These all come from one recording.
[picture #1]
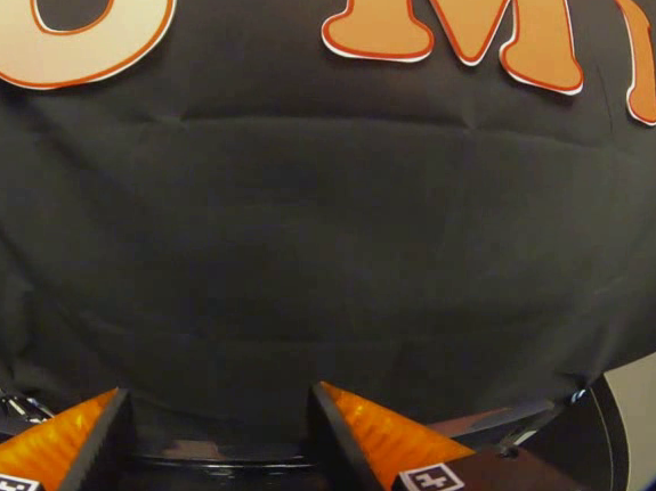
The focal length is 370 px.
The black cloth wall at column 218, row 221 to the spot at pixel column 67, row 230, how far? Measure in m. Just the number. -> 0.228
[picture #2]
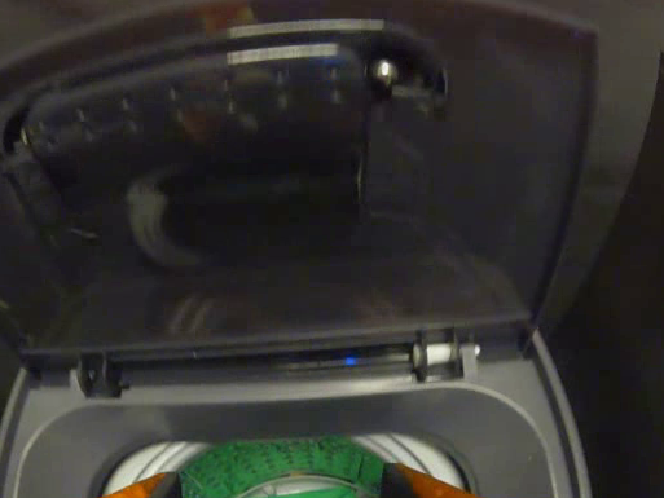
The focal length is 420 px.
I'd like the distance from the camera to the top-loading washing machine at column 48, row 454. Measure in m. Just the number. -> 0.197
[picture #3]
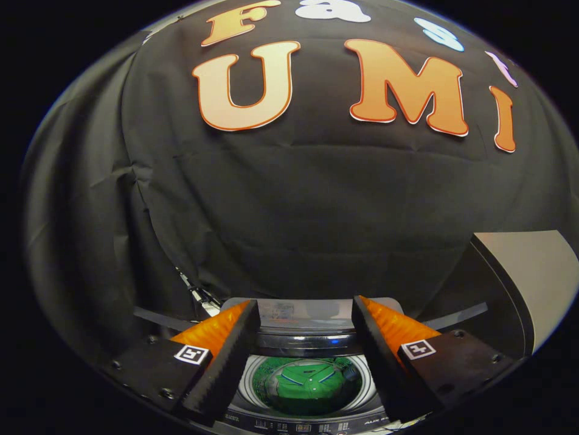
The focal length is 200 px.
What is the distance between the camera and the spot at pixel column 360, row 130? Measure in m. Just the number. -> 0.439
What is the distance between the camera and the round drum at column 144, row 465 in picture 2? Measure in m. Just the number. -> 0.263
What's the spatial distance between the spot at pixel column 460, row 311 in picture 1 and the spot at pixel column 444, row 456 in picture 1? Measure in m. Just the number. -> 0.510
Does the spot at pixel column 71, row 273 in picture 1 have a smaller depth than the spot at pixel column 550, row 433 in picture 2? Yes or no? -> no
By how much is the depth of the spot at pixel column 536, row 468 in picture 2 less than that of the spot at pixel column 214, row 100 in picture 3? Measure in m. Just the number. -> 0.267
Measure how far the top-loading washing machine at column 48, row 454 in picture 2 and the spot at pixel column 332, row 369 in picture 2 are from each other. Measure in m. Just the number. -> 0.209
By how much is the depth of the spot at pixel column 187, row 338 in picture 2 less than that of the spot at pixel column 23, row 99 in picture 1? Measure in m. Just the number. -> 0.068
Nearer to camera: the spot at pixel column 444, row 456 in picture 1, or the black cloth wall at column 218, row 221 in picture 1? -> spot at pixel column 444, row 456 in picture 1
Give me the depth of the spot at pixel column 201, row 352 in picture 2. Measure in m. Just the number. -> 0.244
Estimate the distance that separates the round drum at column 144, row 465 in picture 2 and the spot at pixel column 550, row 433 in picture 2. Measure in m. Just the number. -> 0.300
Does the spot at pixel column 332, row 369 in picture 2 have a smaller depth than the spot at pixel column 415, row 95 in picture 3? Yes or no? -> yes
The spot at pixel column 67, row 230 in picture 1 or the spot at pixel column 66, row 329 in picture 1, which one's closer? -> spot at pixel column 67, row 230 in picture 1
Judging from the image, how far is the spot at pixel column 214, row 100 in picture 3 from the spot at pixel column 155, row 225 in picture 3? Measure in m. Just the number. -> 0.539
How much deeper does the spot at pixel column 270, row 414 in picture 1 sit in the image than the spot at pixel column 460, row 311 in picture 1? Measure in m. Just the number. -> 0.100
